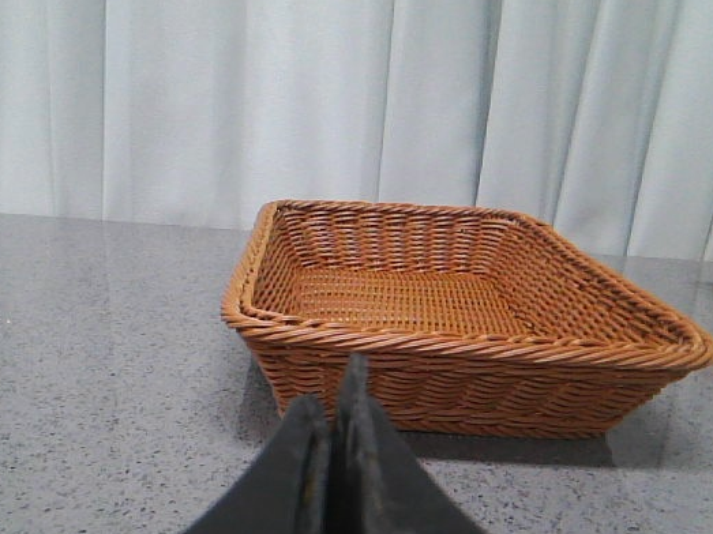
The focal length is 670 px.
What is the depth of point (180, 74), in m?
0.734
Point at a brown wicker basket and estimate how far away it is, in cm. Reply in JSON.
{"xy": [428, 312], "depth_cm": 51.2}
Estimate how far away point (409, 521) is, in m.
0.076
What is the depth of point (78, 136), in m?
0.750
